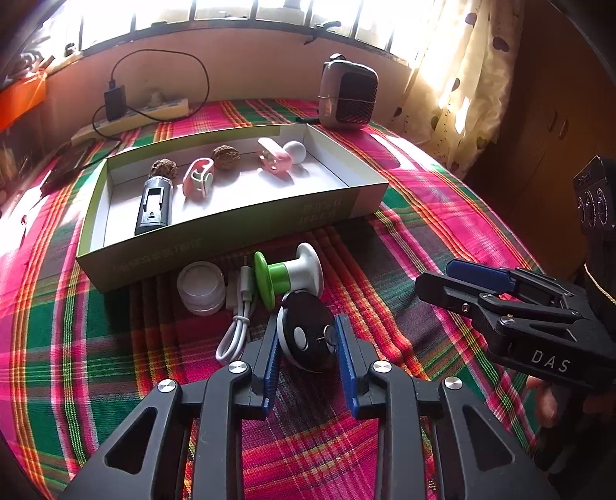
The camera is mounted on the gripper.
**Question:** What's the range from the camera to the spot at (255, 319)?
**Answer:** 0.130 metres

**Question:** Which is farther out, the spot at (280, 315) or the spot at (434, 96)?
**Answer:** The spot at (434, 96)

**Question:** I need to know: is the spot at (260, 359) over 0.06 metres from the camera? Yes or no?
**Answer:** Yes

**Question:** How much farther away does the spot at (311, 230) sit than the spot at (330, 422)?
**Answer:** 0.086 metres

